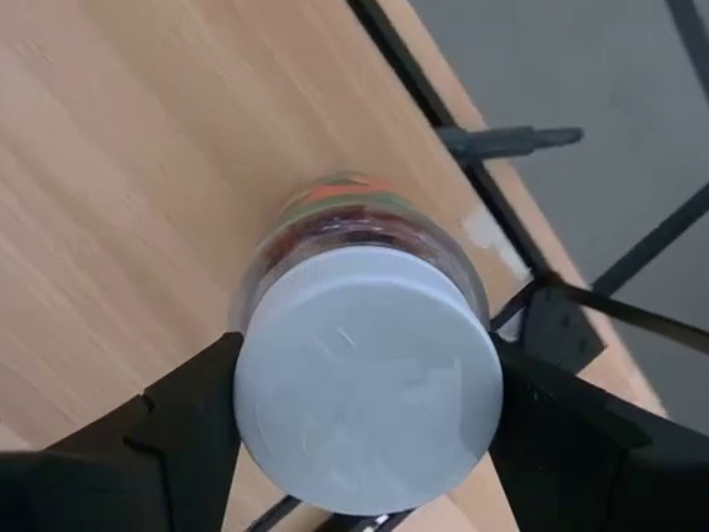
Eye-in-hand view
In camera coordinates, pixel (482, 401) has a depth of 8.9 centimeters.
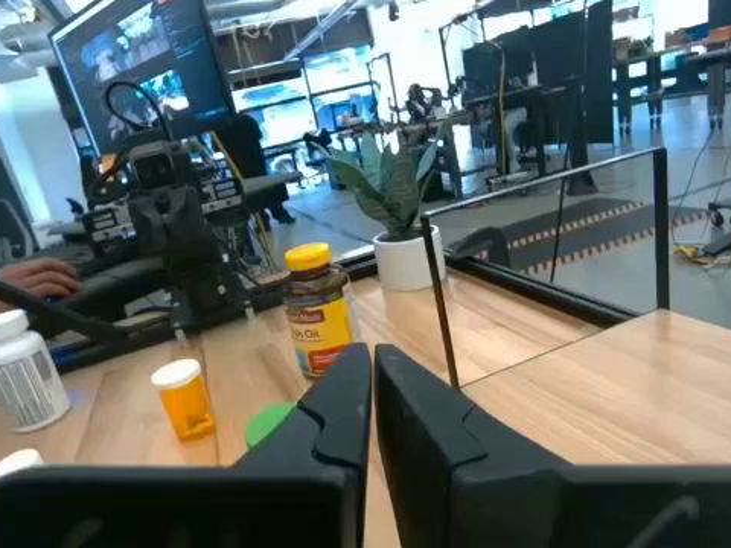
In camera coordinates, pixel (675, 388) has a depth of 33.2 centimeters.
